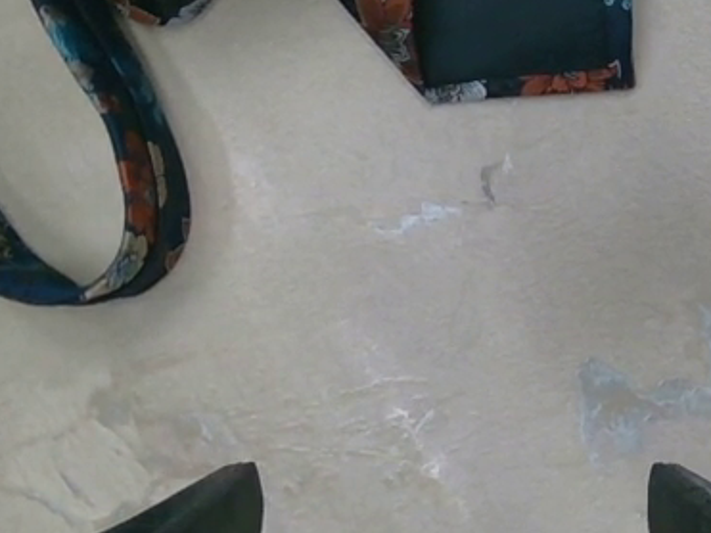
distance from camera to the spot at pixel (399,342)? I'd say 262 mm.
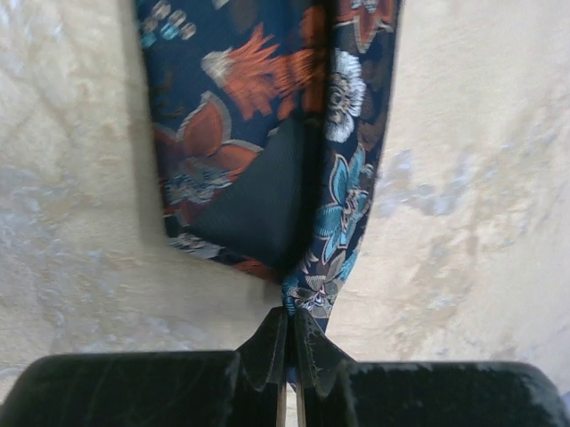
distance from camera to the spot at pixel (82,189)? I'd say 108 mm.
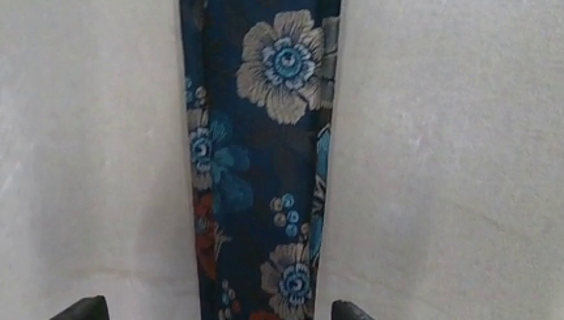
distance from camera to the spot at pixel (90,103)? I'd say 151 mm.
